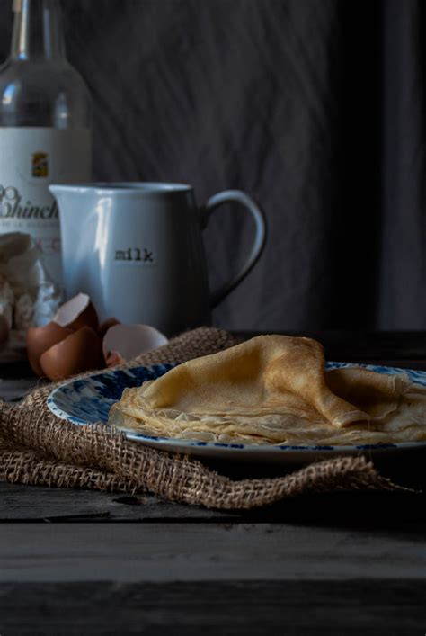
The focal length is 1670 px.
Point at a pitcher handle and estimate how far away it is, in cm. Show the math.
Position in the image: (255, 243)
Opposite edges: (235, 288), (239, 190)
Size in pixels = sqrt((239 - 235)^2 + (288 - 190)^2) = 98 px
Physical size ≈ 7.7 cm
Depth = focal length * physical size / size in pixels = 1670 * 7.7 / 98 = 131.2 cm
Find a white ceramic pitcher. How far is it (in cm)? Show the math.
Position in the image: (145, 251)
Opposite edges: (60, 229), (245, 274)
Size in pixels = sqrt((245 - 60)^2 + (274 - 229)^2) = 190 px
Physical size ≈ 14.3 cm
Depth = focal length * physical size / size in pixels = 1670 * 14.3 / 190 = 125.7 cm
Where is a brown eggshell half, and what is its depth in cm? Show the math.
Position in the image: (73, 354)
Opposite edges: (43, 370), (101, 341)
Size in pixels = sqrt((101 - 43)^2 + (370 - 341)^2) = 65 px
Physical size ≈ 4.4 cm
Depth = focal length * physical size / size in pixels = 1670 * 4.4 / 65 = 113.0 cm
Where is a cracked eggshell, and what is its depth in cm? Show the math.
Position in the image: (131, 340)
Opposite edges: (102, 344), (165, 336)
Size in pixels = sqrt((165 - 102)^2 + (344 - 336)^2) = 64 px
Physical size ≈ 4.5 cm
Depth = focal length * physical size / size in pixels = 1670 * 4.5 / 64 = 117.4 cm
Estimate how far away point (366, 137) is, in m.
1.693
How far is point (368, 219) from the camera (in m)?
1.717
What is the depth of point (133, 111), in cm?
169.2
